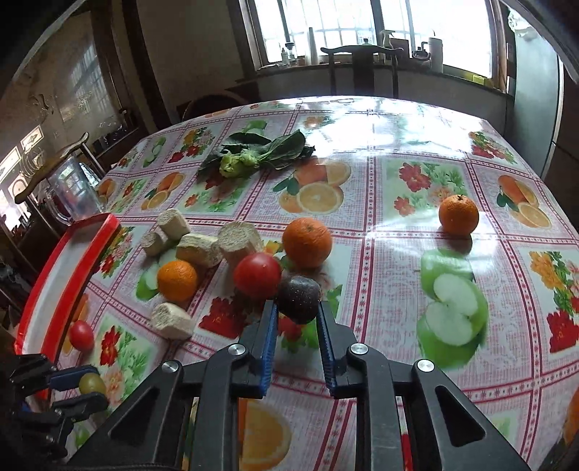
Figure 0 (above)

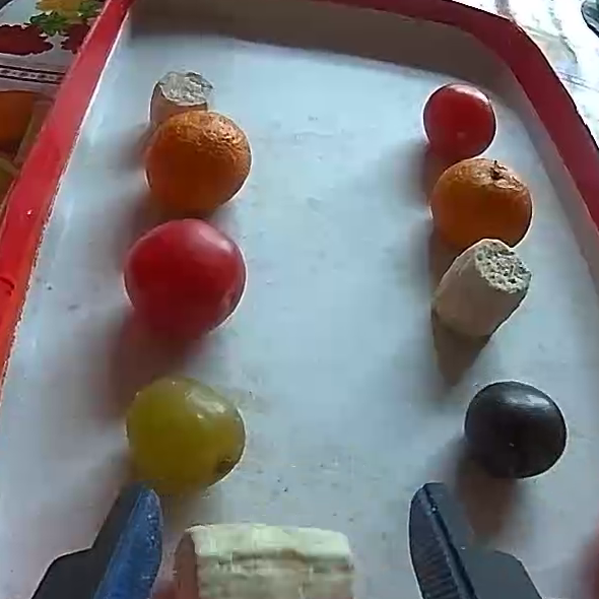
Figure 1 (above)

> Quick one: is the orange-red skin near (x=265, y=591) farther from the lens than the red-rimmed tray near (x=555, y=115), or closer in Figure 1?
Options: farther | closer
closer
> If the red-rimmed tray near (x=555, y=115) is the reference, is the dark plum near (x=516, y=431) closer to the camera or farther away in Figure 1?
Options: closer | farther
closer
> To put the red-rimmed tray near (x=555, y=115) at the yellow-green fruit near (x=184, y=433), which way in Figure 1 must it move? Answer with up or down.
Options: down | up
down
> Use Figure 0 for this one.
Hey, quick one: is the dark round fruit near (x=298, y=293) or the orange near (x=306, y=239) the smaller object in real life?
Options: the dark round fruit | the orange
the dark round fruit
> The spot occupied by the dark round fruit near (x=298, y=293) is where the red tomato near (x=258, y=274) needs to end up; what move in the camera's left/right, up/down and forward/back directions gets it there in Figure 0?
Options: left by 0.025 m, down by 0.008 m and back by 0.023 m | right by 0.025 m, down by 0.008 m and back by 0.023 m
right by 0.025 m, down by 0.008 m and back by 0.023 m
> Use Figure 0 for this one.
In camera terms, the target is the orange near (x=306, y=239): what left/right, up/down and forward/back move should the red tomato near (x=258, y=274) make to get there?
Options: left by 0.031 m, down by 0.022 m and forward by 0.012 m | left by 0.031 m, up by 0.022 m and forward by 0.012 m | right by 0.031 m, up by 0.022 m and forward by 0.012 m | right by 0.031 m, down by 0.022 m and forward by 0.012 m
right by 0.031 m, up by 0.022 m and forward by 0.012 m
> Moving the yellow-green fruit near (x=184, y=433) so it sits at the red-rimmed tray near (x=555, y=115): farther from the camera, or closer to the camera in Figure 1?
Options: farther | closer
farther
